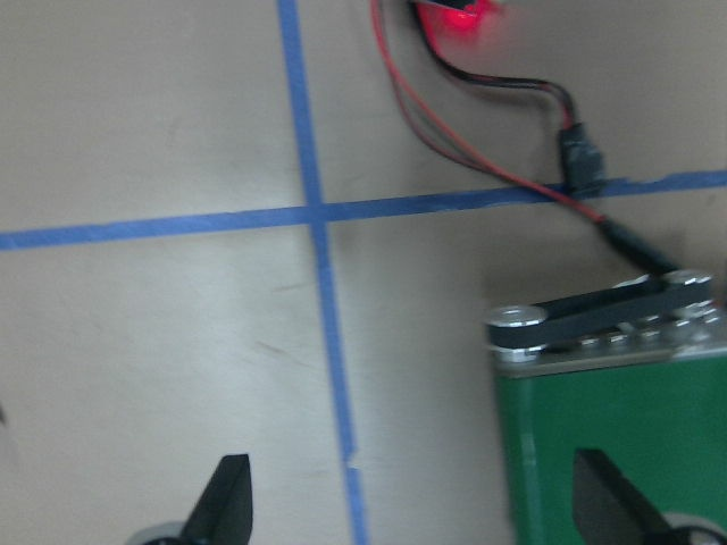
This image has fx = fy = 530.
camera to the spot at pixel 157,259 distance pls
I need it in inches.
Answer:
It's 11.4 in away.
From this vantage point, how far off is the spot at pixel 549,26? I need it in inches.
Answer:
Roughly 10.8 in.
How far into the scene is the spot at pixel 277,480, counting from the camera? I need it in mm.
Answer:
324 mm from the camera.
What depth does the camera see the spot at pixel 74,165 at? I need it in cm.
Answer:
It's about 27.7 cm away.
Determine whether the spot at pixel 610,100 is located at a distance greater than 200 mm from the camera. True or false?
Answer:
true
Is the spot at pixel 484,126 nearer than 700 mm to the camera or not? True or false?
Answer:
true
